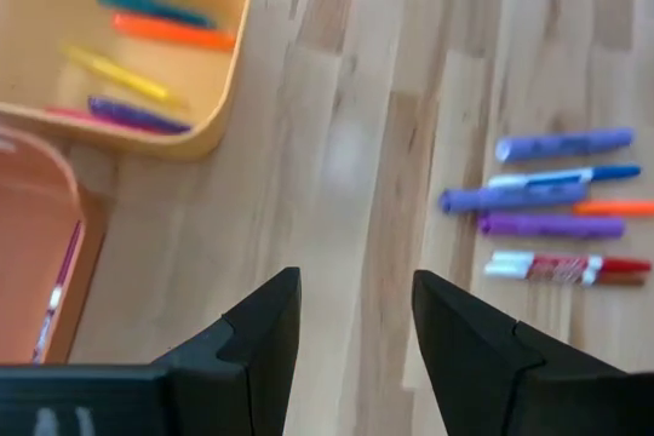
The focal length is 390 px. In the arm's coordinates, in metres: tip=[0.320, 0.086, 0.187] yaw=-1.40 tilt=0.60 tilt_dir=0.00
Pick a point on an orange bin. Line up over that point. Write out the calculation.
Orange bin: at (26, 205)
Where the gripper would land: (314, 309)
Offset right in the image ~ -0.198 m
Offset up in the image ~ 0.068 m
Image right, in the arm's axes = (cos(yaw), sin(yaw)) = (cos(-1.40), sin(-1.40)) = (0.170, -0.985)
Image up, in the arm's axes = (-sin(yaw), cos(yaw)) = (0.985, 0.170)
Move = offset right * image right + offset up * image up = -0.198 * (0.170, -0.985) + 0.068 * (0.985, 0.170) = (0.033, 0.207) m
Target = tip + move = (0.320, 0.086) + (0.033, 0.207) = (0.353, 0.293) m
Length of the move = sqrt(0.033**2 + 0.207**2) = 0.210 m
Lined up to begin with (within 0.02 m)? 0.210 >= 0.02, so no
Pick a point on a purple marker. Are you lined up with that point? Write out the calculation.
Purple marker: at (596, 141)
Where the gripper would land: (314, 309)
Offset right in the image ~ 0.235 m
Offset up in the image ~ 0.136 m
Image right, in the arm's axes = (cos(yaw), sin(yaw)) = (cos(-1.40), sin(-1.40)) = (0.170, -0.985)
Image up, in the arm's axes = (-sin(yaw), cos(yaw)) = (0.985, 0.170)
Move = offset right * image right + offset up * image up = 0.235 * (0.170, -0.985) + 0.136 * (0.985, 0.170) = (0.174, -0.208) m
Target = tip + move = (0.320, 0.086) + (0.174, -0.208) = (0.494, -0.122) m
Length of the move = sqrt(0.174**2 + (-0.208)**2) = 0.271 m
Lined up (within 0.02 m)? 0.271 >= 0.02, so no
